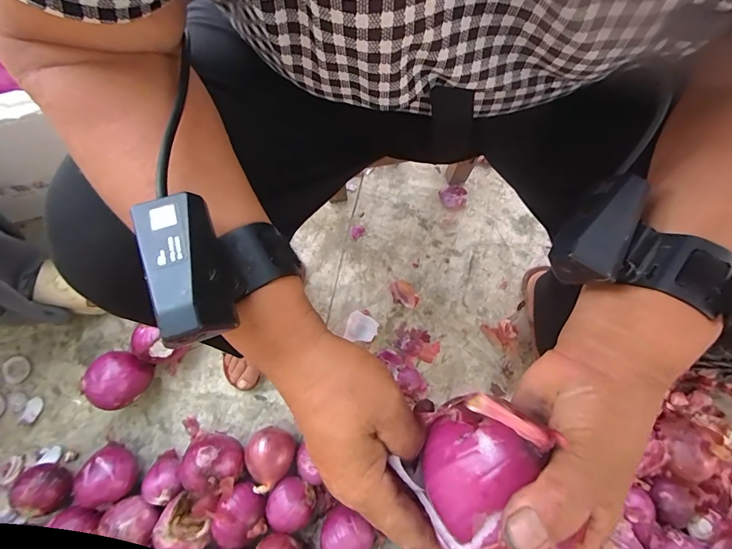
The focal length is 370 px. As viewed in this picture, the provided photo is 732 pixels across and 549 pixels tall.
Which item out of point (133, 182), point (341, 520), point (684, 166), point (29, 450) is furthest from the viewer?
point (29, 450)

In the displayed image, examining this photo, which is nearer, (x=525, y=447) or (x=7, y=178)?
(x=525, y=447)

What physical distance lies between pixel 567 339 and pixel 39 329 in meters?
0.857

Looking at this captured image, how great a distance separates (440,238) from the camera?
743mm

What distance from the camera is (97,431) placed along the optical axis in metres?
0.649

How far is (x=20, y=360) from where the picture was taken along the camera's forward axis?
66.5 cm

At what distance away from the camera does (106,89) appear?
0.197 meters

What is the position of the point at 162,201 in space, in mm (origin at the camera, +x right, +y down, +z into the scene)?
(-96, -35, 175)

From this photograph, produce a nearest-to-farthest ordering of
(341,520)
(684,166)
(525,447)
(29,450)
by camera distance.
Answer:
1. (525,447)
2. (684,166)
3. (341,520)
4. (29,450)

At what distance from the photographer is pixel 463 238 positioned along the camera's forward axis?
745mm

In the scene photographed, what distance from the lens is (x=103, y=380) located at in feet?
1.941

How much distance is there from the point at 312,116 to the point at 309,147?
0.104 feet

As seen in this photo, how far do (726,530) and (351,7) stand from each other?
84.7 cm

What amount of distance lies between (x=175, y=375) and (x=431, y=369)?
466mm

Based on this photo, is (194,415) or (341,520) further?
(194,415)

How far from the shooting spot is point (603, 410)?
0.591 feet

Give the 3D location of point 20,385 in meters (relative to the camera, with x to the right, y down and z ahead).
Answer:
(-0.603, 0.194, 0.659)

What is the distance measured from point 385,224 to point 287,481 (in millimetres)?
487

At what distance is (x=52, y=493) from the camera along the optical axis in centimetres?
58.2

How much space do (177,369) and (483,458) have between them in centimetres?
64.3

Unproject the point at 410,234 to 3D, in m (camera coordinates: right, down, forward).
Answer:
(0.091, -0.081, 0.747)

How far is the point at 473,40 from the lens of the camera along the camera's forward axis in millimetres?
216

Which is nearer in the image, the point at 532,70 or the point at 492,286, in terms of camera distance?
the point at 532,70
